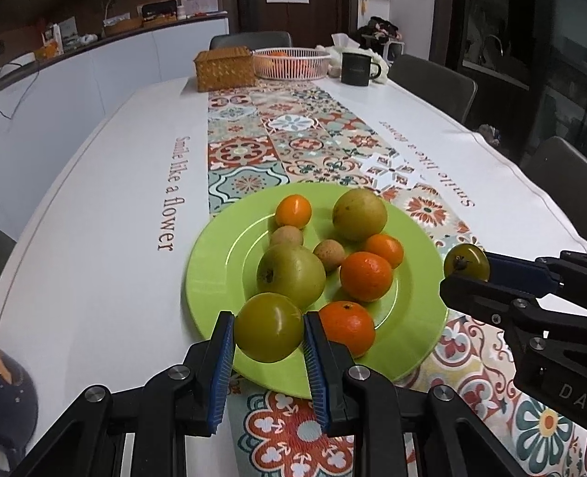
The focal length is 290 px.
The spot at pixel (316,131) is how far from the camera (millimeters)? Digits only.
455
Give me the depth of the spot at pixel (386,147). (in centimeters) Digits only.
42.7
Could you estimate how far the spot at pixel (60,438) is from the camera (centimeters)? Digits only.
3.9
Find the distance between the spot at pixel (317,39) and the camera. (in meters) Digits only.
1.878
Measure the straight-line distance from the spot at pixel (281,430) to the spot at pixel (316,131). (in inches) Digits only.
16.9
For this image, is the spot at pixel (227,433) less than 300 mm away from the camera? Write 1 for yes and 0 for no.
1
